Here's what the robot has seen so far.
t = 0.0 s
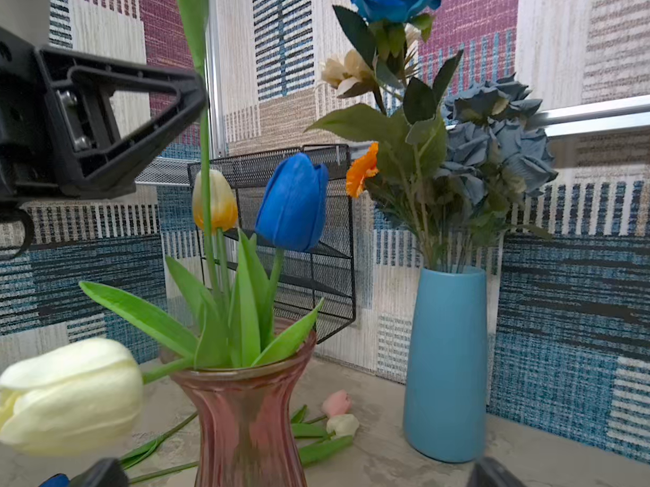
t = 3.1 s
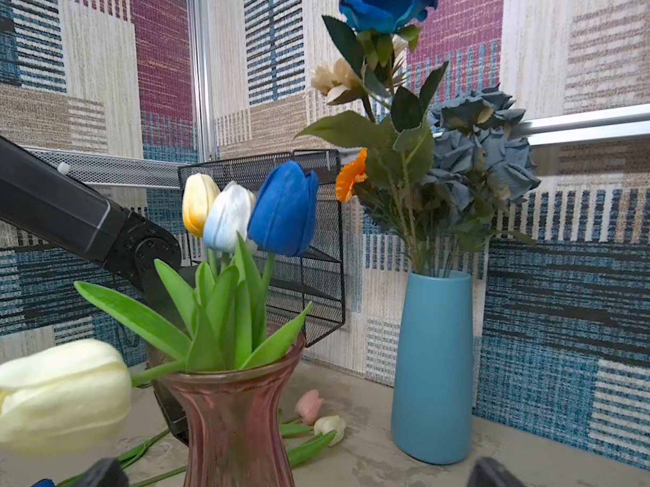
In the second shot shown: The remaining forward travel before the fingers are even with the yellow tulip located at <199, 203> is 7.8 inches.
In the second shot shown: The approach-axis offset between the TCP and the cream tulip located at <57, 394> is 1.0 inches.
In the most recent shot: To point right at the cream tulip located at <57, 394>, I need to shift 3.0 inches to the left and 0.2 inches up.
